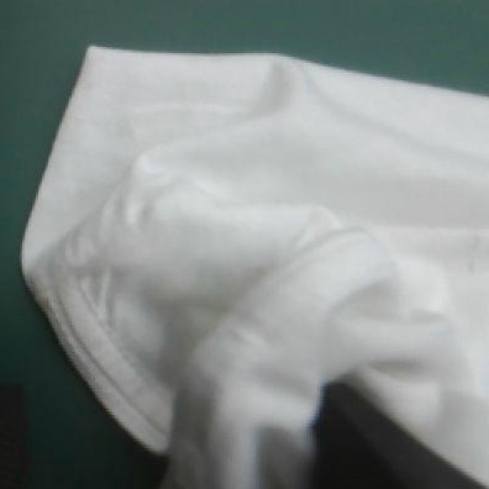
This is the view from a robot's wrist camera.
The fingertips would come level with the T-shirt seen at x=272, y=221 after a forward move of 2.1cm.
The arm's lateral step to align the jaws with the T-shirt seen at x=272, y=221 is 2.0cm right.
